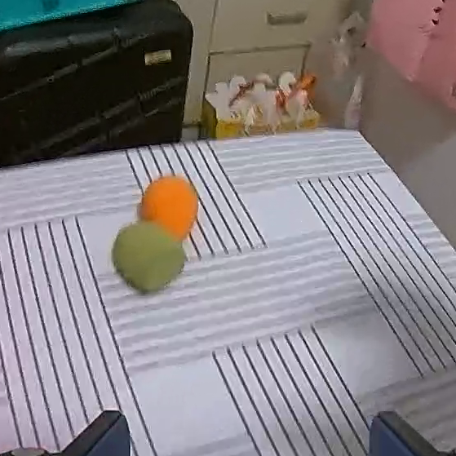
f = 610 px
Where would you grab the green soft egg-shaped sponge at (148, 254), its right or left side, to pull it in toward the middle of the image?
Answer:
right
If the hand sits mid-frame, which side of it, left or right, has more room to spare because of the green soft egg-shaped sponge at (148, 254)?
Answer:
right
